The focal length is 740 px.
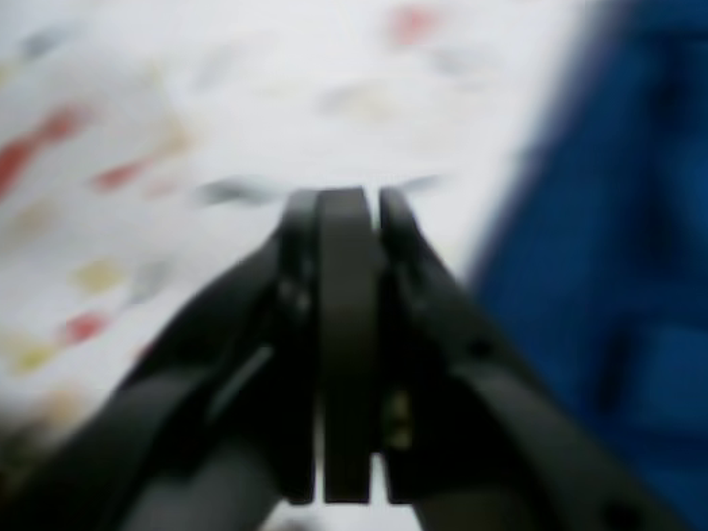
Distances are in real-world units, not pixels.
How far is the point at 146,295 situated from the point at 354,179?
64 mm

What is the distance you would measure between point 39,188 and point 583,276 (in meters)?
0.14

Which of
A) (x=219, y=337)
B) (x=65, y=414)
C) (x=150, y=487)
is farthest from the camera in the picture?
(x=65, y=414)

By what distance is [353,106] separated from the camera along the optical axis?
7.63 inches

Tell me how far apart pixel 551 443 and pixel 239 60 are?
0.15 meters

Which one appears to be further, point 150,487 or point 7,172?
point 7,172

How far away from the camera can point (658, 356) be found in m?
0.17

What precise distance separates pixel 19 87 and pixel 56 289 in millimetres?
55

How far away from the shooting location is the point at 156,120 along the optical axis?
0.20m

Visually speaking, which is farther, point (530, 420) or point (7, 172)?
point (7, 172)

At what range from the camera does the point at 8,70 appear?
0.19 meters

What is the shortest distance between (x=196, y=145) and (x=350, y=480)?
12.3 cm

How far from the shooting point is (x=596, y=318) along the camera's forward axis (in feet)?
0.58

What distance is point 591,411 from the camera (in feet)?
0.57

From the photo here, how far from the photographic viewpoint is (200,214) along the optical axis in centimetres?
19.6

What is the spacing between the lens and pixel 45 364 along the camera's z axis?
18.2cm

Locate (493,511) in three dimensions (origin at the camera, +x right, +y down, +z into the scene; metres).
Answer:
(0.014, 0.026, 0.076)

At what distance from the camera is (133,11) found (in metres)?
0.20

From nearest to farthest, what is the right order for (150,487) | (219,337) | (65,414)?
(150,487) → (219,337) → (65,414)

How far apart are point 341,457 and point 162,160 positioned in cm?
12.4

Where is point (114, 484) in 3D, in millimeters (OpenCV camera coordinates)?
(-21, 20, 65)

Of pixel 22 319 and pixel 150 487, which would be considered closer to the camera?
pixel 150 487

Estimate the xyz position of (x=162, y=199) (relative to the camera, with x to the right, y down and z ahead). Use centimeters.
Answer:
(-5.2, -1.8, 19.7)
